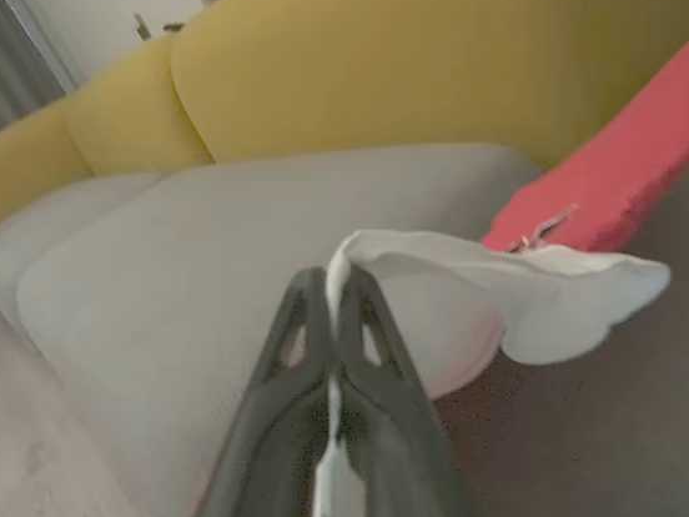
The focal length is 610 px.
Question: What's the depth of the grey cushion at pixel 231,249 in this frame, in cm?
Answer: about 77.4 centimetres

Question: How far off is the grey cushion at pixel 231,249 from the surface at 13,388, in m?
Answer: about 1.343 metres

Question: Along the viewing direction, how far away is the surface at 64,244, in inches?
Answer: about 52.6 inches

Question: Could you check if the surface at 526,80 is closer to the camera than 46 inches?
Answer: yes

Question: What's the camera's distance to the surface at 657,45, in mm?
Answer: about 766 millimetres

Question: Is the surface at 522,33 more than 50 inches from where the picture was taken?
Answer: no

